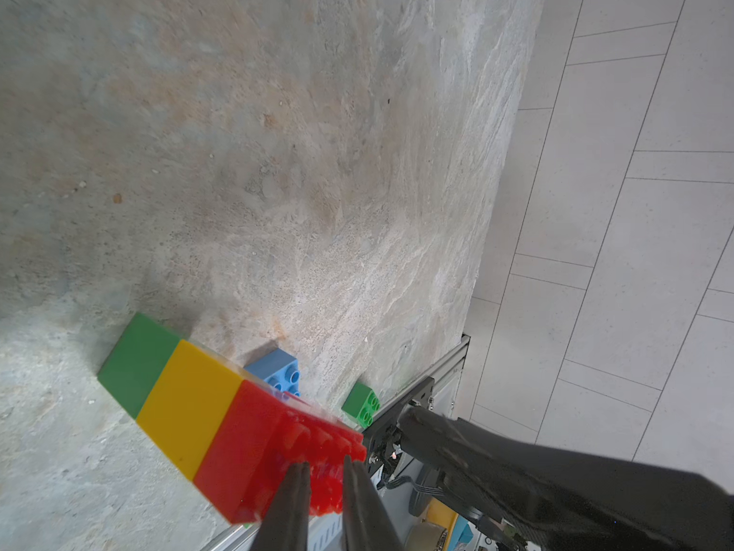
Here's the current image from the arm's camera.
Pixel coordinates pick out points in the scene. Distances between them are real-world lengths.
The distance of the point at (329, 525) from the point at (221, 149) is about 36.9 centimetres.
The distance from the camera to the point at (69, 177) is 10.0 centimetres.
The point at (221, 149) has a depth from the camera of 14.6 centimetres.
